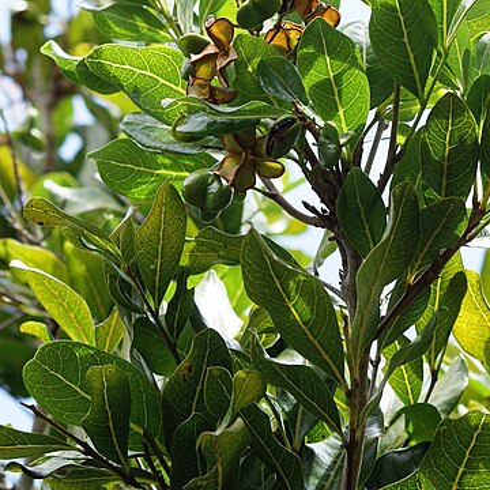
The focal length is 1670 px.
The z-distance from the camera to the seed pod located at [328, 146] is 636 millimeters.
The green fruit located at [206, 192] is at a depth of 664 millimeters.
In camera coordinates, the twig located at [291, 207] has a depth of 682 millimeters.
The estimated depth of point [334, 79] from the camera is 656 millimeters.
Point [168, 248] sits 667 millimeters from the camera.
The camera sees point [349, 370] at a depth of 635 millimeters.
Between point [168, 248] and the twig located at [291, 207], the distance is 54 millimeters.
